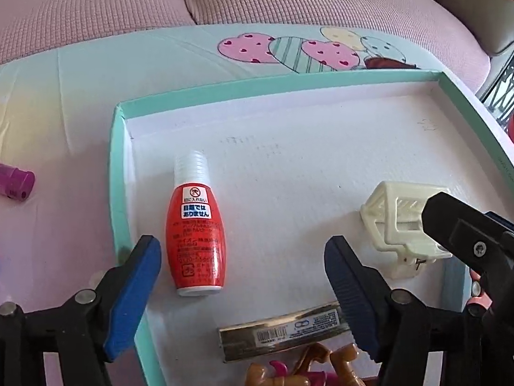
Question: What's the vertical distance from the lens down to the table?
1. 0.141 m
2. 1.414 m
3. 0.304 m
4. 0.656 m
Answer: 1

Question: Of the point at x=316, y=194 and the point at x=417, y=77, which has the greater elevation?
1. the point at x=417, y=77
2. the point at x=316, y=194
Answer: 1

